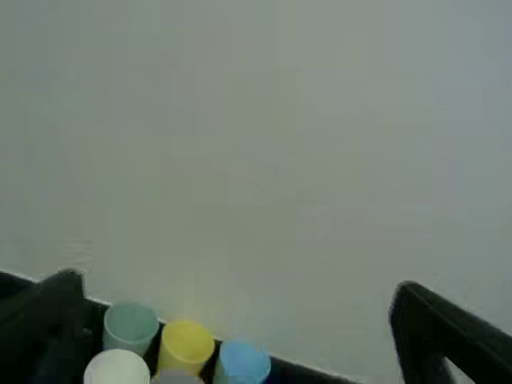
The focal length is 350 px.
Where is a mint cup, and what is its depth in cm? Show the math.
Location: (129, 320)
Edges: (104, 323), (156, 332)
Size in pixels = √((156 − 104)² + (332 − 323)²) = 53 px
True size ≈ 7.4 cm
Distance = focal length × true size ÷ size in pixels = 350 × 7.4 ÷ 53 = 48.9 cm
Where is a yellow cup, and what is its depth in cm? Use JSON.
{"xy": [187, 347], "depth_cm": 48.2}
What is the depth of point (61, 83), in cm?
43.7
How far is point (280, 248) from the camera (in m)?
0.473
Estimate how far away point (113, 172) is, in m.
0.466
